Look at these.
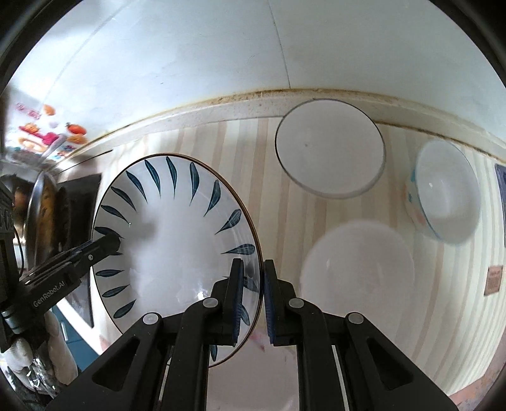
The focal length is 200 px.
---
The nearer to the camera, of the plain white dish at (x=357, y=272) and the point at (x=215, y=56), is the point at (x=215, y=56).
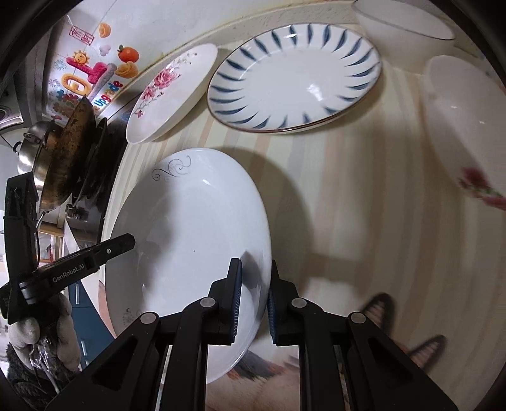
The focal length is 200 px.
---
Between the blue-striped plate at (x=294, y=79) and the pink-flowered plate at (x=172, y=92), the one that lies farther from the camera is the pink-flowered plate.
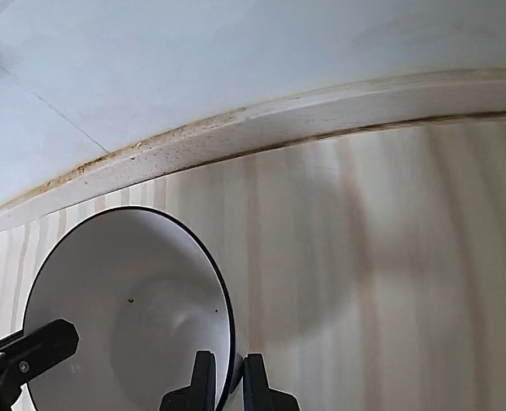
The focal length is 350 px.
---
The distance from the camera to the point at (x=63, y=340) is 13.9 cm.
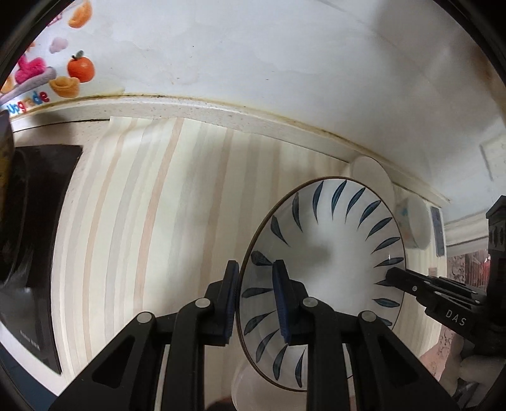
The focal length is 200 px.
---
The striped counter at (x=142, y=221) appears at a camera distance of 23.4 cm.
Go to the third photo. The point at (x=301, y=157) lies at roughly 31.1 cm from the camera.
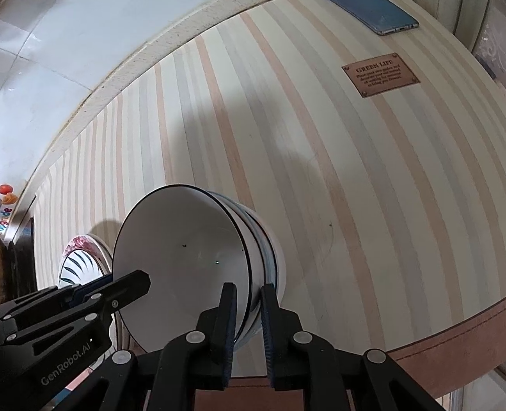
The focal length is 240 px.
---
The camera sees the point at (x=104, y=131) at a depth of 37.1 cm.
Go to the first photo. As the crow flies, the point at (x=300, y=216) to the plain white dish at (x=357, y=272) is 10.0 cm.
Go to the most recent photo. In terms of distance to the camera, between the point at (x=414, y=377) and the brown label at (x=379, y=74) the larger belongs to the brown label at (x=379, y=74).
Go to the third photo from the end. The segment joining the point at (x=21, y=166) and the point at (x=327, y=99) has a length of 32.2 cm.
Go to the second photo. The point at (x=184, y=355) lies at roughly 4.7 cm from the camera.
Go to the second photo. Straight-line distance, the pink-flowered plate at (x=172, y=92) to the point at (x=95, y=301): 46.7 cm.
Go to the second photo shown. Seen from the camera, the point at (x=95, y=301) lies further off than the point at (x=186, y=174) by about 13.0 cm.
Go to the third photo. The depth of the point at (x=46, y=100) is 25.8 cm.
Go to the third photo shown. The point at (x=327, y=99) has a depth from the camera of 28.4 cm.
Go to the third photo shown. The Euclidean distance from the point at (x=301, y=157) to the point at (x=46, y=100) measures 23.0 cm.
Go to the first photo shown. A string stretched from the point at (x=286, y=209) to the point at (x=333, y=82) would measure 17.2 cm.
